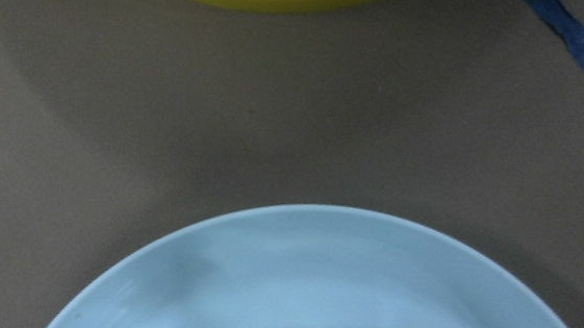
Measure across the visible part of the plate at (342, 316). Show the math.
True size ~ 13.6 cm
Edges: (58, 316), (554, 316)
Size in pixels = 554 - 58 = 496 px
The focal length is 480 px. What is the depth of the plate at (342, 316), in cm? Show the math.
Depth = focal length * true size / size in pixels = 480 * 13.6 / 496 = 13.2 cm
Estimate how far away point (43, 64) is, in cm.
16.1
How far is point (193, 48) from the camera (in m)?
0.160
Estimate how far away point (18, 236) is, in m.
0.157
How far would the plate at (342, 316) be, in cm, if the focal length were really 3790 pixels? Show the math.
Depth = focal length * true size / size in pixels = 3790 * 13.6 / 496 = 103.9 cm
